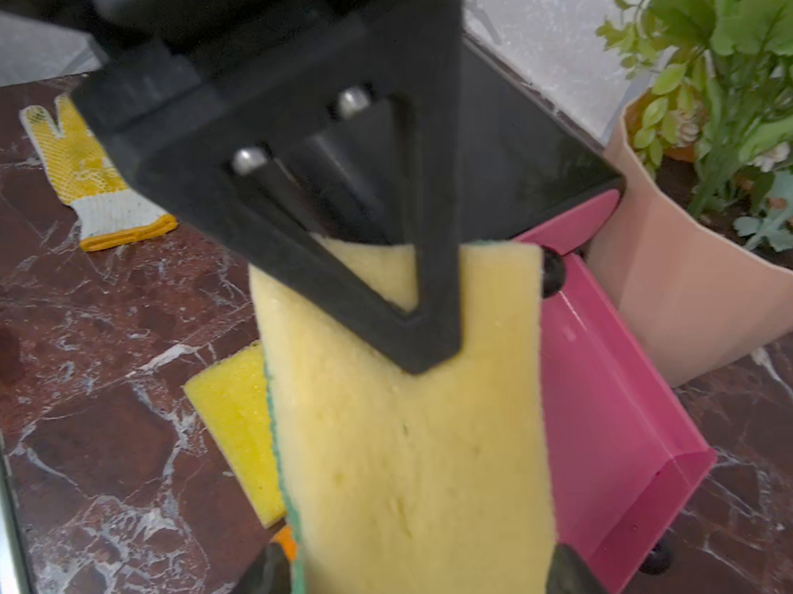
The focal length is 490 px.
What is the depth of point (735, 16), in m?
0.26
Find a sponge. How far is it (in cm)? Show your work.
Pixel: (412, 450)
Opposite edges: (287, 492), (550, 477)
Span in the image = √((550 - 287)² + (492 - 477)²) = 263 px
Actual span ≈ 6.3 cm
Depth = focal length × actual span / span in the image = 490 × 6.3 / 263 = 11.7 cm
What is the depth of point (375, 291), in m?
0.11
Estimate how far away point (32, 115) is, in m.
0.50
